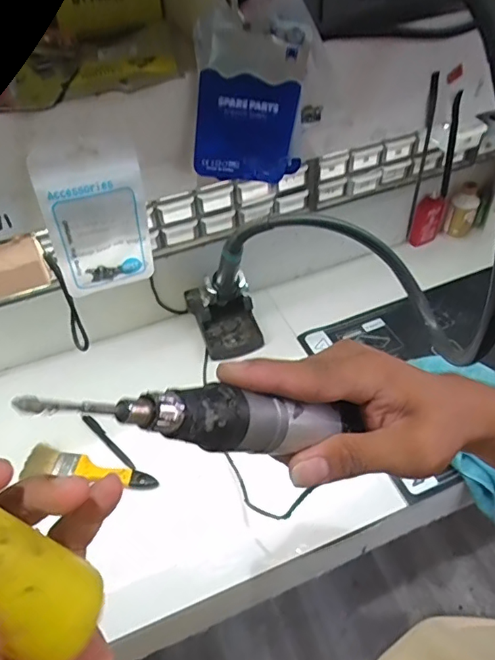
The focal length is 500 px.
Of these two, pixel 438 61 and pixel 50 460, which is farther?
pixel 50 460

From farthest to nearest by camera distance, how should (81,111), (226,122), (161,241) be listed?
1. (161,241)
2. (226,122)
3. (81,111)

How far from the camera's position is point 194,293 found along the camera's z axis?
2.710 feet

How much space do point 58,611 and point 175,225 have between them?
0.545 m

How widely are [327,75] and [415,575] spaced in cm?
131.8

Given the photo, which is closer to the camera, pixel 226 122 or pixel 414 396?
pixel 414 396

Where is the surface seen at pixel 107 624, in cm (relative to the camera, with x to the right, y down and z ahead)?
(-16.4, 34.5, 58.4)

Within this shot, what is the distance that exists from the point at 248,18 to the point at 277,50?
2.7 cm

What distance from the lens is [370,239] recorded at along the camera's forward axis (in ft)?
1.992

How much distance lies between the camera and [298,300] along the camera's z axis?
103.0 cm

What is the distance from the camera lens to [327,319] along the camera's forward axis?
1.040 metres

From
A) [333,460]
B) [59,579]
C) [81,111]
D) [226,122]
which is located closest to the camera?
[59,579]

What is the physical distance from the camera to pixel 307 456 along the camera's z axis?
0.255 meters

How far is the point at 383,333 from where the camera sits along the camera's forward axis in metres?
0.876

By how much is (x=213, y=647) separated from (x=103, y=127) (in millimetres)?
1281

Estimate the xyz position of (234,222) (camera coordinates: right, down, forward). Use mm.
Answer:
(-18, -148, 689)

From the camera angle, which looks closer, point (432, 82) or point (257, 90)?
point (257, 90)

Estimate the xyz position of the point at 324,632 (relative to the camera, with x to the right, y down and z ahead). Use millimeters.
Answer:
(193, 761, 1254)

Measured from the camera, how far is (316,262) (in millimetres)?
963

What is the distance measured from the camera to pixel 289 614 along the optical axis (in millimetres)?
1272

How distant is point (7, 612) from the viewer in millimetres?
150

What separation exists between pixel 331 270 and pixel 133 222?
0.615 m

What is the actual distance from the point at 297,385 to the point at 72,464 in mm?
574
